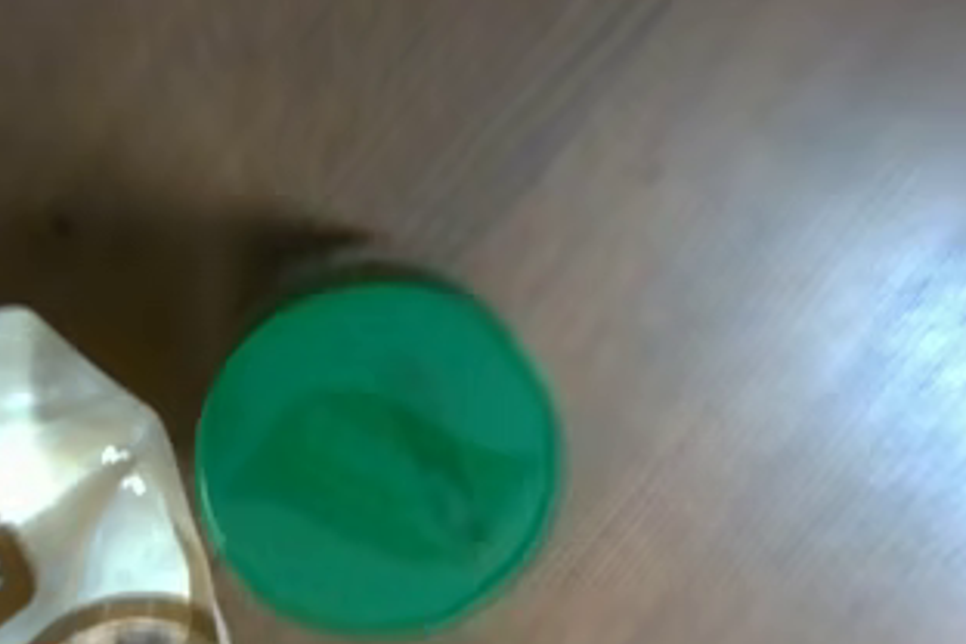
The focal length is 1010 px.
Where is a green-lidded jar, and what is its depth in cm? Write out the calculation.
Location: (382, 435)
Opposite edges: (248, 585), (506, 327)
Apparent size = √((506 − 248)² + (585 − 327)²) = 365 px
Physical size ≈ 6.6 cm
Distance from the camera = focal length × physical size / apparent size = 1010 × 6.6 / 365 = 18.3 cm
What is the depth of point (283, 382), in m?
0.17
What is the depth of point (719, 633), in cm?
29.0
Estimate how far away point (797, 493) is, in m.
0.28
